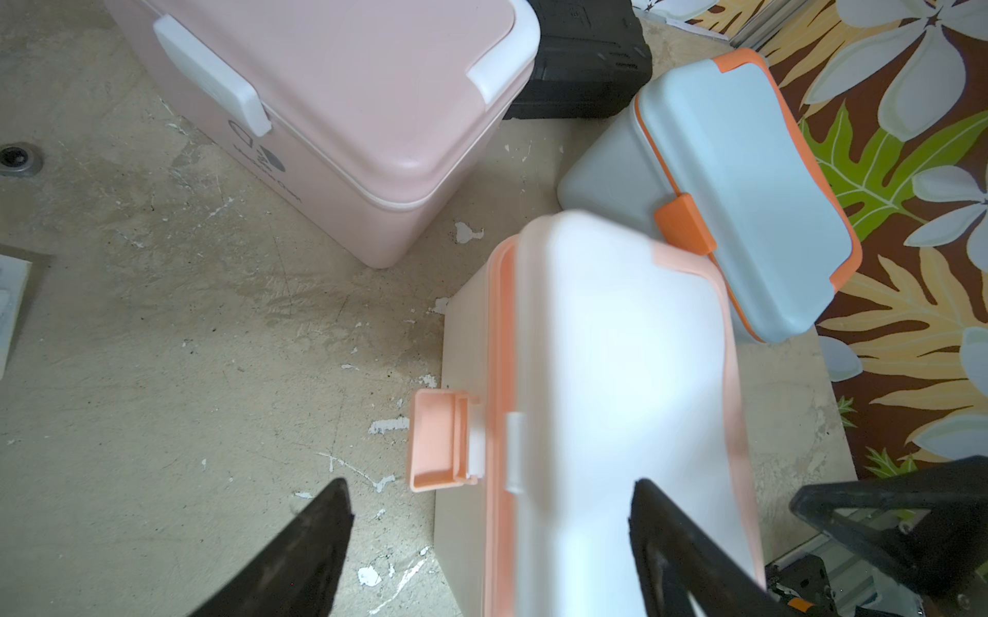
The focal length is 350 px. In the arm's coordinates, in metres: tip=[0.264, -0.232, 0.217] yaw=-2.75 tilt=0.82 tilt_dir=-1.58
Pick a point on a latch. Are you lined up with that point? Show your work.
Latch: pixel (438, 443)
Going straight down, the gripper lands at: (428, 460)
Offset right in the image ≈ 0.004 m
Offset up in the image ≈ 0.007 m
Image right, in the arm's axes = (cos(yaw), sin(yaw)) = (cos(-2.75), sin(-2.75)) = (-0.924, -0.382)
Image up, in the arm's axes = (-sin(yaw), cos(yaw)) = (0.382, -0.924)
Move = offset right × image right + offset up × image up = 0.004 × (-0.924, -0.382) + 0.007 × (0.382, -0.924) = (-0.001, -0.008) m
Target = tip + move = (0.264, -0.232) + (-0.001, -0.008) = (0.263, -0.240) m
Length of the move = √((-0.001)² + (-0.008)²) = 0.008 m
Lined up (within 0.02 m)? 0.008 < 0.02, so yes
